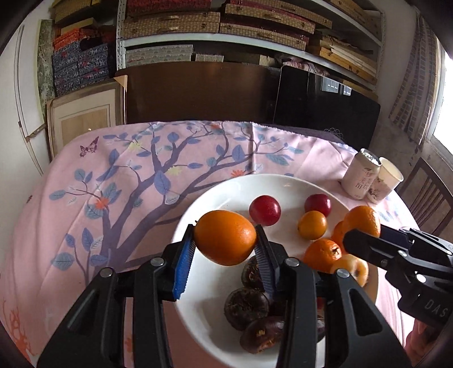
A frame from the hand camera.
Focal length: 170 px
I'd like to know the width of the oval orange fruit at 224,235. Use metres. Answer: 0.038 metres
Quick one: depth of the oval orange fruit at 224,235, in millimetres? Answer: 97 millimetres
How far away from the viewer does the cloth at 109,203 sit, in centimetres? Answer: 22.0 centimetres
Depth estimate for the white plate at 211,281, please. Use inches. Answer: 6.2 inches
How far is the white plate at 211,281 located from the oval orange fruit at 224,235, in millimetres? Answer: 93 millimetres
